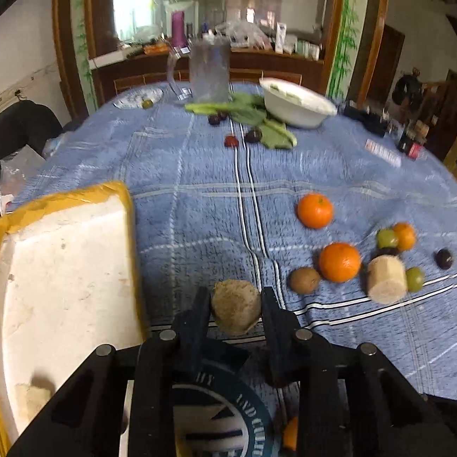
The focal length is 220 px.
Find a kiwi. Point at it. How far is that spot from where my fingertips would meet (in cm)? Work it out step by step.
Where the fingertips would meet: at (235, 293), depth: about 13.1 cm
Kiwi: at (304, 280), depth: about 15.3 cm
Ahead = object depth - fingertip depth = 15.3 - 13.1 = 2.2 cm
Right of the fingertips: about 5.1 cm
Down from the fingertips: about -0.3 cm
Total distance = sqrt(ahead^2 + right^2 + down^2) = sqrt(2.2^2 + 5.1^2 + (-0.3)^2) = 5.6 cm
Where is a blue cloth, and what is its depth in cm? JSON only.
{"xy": [201, 197], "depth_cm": 22.1}
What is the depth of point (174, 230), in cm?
19.1
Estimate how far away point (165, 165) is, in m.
0.250
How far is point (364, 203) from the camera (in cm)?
23.5
